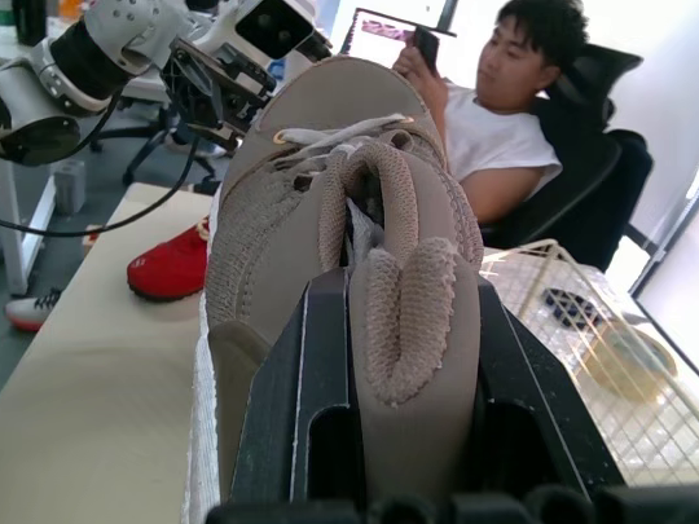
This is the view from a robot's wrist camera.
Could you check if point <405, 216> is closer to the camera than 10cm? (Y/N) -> Y.
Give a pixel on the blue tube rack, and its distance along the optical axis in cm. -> I don't see the blue tube rack anywhere in the frame.
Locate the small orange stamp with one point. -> This image doesn't seem to have a small orange stamp in it.
